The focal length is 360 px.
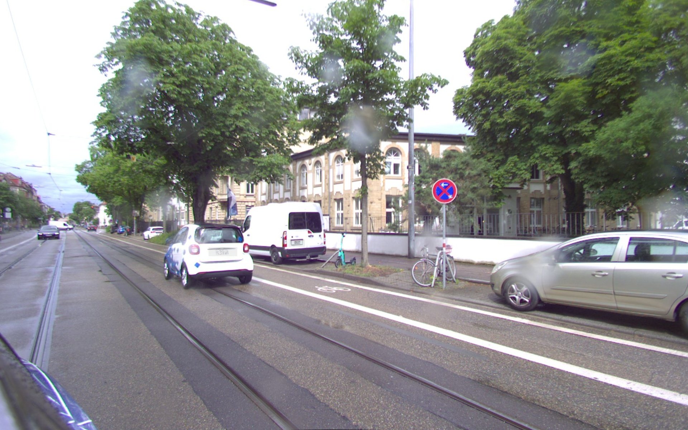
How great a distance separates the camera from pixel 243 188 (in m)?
50.7

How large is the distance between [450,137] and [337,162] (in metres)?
9.28

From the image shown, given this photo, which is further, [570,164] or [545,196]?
[545,196]

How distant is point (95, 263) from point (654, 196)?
23009 mm

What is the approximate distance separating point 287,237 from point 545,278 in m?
9.38

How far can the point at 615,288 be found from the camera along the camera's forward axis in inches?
213

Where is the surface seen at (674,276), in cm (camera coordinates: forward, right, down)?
(491, 461, 84)

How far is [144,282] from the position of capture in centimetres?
954

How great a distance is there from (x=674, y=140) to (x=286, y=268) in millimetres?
14935

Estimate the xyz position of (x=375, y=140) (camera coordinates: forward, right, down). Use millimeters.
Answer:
(10810, 1119, -2155)

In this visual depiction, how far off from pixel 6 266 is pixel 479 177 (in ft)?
70.4

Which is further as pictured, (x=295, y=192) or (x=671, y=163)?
(x=295, y=192)

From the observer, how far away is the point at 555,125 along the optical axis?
58.2 feet

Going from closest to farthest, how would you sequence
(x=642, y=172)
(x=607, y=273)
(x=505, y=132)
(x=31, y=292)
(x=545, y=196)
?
1. (x=607, y=273)
2. (x=31, y=292)
3. (x=642, y=172)
4. (x=505, y=132)
5. (x=545, y=196)

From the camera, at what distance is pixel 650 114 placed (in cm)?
1354

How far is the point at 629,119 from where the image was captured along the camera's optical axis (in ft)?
47.5

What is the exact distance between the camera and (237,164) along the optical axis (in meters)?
22.7

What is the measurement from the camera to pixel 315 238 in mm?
14555

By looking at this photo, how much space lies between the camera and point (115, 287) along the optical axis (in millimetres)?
8620

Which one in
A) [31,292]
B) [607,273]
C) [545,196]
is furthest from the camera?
[545,196]

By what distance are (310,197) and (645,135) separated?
78.9 feet

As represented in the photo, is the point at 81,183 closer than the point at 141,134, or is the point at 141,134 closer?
the point at 141,134

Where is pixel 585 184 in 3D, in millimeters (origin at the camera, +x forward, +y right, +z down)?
(20002, 13820, -1614)
